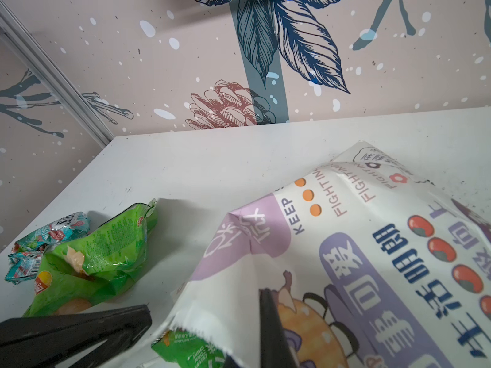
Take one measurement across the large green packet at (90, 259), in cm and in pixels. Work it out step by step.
Real size ≈ 9.4 cm
Edge pixels: (79, 239), (111, 297)
Size in pixels = sqrt((111 - 79)^2 + (297 - 239)^2) = 66 px
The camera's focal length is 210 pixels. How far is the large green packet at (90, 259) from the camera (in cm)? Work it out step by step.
Distance from the camera = focal length * real size / size in pixels = 210 * 9.4 / 66 = 29.9 cm
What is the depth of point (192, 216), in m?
0.394
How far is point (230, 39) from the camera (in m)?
0.441
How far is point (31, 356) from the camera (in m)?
0.110
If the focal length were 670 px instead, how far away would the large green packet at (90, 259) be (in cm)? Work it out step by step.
Distance from the camera = focal length * real size / size in pixels = 670 * 9.4 / 66 = 95.4 cm
